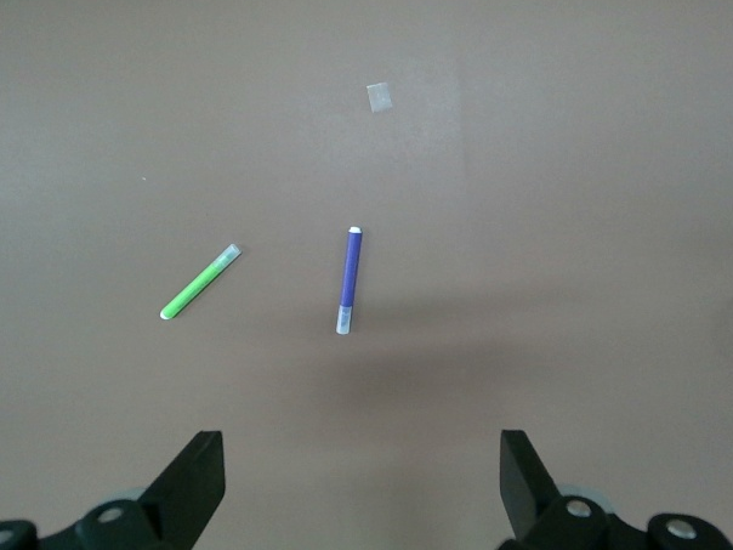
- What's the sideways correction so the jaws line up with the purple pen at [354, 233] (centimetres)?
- left by 3.4 centimetres
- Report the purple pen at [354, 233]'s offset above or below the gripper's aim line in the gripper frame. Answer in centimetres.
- up by 6.3 centimetres
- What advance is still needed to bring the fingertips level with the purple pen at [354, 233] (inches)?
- 15.5 inches
